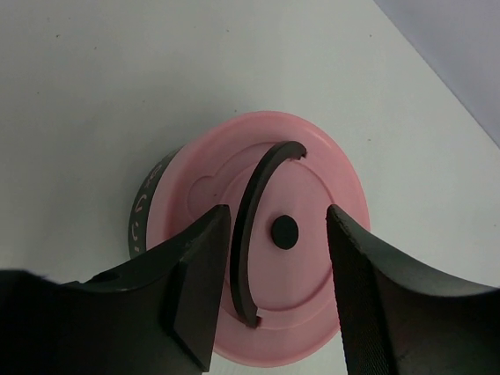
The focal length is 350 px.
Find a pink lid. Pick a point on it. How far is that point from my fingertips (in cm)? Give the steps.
Where the fingertips would meet: pixel (274, 213), depth ≈ 14.9 cm
Pink lid: pixel (291, 288), depth ≈ 16.8 cm
Ahead = object depth − fingertip depth = 16.8 − 14.9 = 1.9 cm
Right of the fingertips ≈ 0.9 cm
Down from the fingertips ≈ 3.9 cm
Distance = √(ahead² + right² + down²) = √(1.9² + 0.9² + 3.9²) = 4.4 cm
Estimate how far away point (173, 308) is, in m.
0.077
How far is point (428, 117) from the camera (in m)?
0.414
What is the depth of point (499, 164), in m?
0.538
